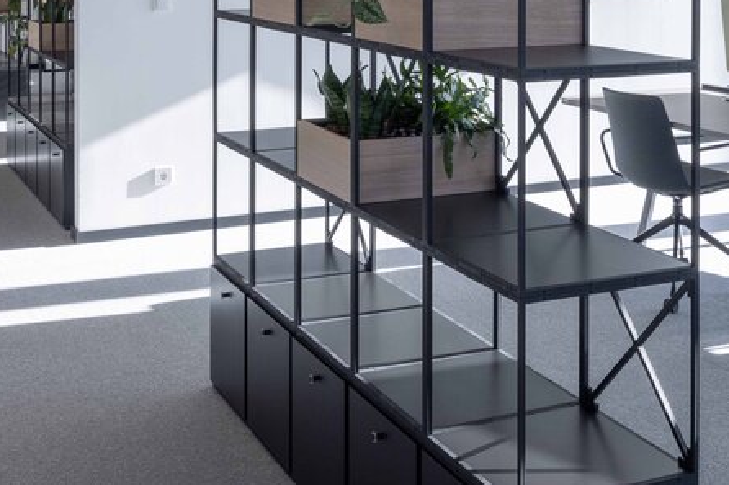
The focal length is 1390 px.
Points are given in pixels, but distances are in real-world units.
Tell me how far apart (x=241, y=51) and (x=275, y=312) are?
3328 mm

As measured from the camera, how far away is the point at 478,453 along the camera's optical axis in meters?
2.70

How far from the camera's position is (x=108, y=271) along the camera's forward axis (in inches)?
240

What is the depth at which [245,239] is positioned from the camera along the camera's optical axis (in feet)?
21.8

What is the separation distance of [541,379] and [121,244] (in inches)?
147

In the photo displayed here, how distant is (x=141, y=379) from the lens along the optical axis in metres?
4.57

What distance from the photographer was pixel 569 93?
23.6 ft

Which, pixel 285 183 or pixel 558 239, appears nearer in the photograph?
pixel 558 239

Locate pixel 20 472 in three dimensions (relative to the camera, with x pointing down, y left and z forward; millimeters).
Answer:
(606, 902, 3803)

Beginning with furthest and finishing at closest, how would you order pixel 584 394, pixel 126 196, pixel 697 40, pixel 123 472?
pixel 126 196, pixel 123 472, pixel 584 394, pixel 697 40

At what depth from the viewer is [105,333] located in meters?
5.12

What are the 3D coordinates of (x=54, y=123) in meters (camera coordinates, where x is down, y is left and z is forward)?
(-0.61, 1.56, 7.20)

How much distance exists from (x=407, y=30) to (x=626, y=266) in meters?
0.67

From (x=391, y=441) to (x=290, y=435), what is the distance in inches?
29.5

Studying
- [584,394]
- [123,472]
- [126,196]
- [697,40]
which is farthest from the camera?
[126,196]

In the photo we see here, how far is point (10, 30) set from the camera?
9.08m

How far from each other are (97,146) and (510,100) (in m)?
2.07

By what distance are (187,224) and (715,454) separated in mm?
3684

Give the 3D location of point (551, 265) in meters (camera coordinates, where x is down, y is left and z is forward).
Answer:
(0.04, -0.35, 2.59)

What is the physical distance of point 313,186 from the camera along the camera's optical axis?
3464mm

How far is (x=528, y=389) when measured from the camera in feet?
10.3

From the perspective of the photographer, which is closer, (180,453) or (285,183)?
(180,453)

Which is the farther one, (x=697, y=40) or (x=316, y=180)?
(x=316, y=180)
